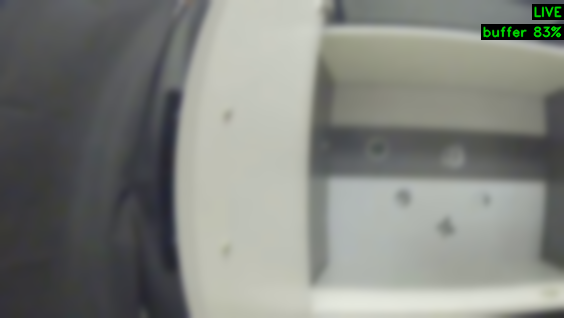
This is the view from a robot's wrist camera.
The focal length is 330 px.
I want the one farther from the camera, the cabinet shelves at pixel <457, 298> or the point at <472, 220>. The point at <472, 220> is the farther one.
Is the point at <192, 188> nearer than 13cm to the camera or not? No
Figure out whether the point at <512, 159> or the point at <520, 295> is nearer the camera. Pretty sure it's the point at <520, 295>.
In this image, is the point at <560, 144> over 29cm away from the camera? Yes
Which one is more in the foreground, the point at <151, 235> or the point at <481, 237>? The point at <481, 237> is in front.
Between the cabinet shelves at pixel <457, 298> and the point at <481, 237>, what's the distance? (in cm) Roughly 26.0cm in a straight line.
